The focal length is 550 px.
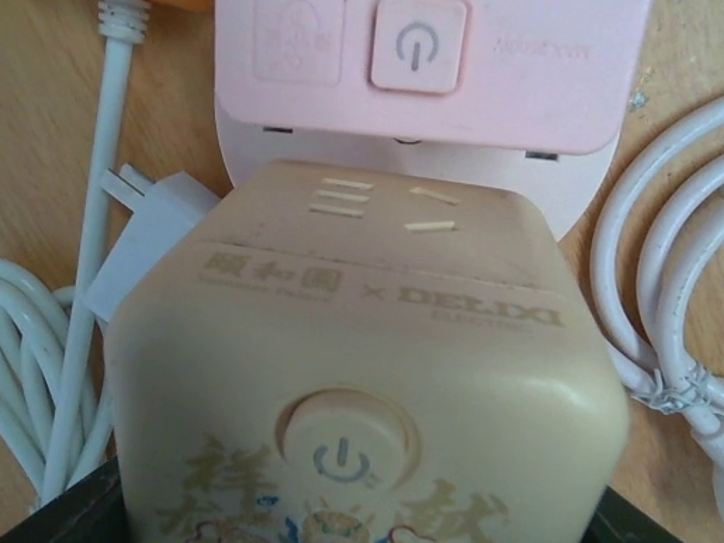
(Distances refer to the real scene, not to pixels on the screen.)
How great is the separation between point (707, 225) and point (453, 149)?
7.9 cm

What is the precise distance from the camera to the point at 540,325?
58mm

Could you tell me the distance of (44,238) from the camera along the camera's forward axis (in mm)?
188

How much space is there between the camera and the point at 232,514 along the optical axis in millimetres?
64

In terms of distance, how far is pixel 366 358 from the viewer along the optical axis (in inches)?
2.11

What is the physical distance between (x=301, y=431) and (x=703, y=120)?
0.148 metres

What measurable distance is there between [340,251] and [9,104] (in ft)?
0.535

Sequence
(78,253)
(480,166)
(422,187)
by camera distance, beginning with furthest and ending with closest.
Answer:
(78,253)
(480,166)
(422,187)

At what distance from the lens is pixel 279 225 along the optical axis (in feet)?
0.236

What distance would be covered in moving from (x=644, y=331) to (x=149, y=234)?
154mm

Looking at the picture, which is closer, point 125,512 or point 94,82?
point 125,512

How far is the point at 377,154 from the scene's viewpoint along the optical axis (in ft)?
0.459

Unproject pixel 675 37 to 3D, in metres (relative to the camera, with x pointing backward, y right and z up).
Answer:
(-0.151, 0.084, 0.063)

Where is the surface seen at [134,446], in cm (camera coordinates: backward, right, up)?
(-6.2, -2.6, -2.0)

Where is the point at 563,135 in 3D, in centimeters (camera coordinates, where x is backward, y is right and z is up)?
(-7.8, 2.8, 1.9)

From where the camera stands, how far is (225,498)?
0.063 metres

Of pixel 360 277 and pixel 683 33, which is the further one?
pixel 683 33

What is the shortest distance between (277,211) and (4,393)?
0.175 meters

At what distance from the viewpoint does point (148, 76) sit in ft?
0.545

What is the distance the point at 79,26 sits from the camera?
163 millimetres

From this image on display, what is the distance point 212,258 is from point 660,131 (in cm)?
14.5

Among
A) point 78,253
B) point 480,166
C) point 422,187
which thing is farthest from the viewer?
point 78,253
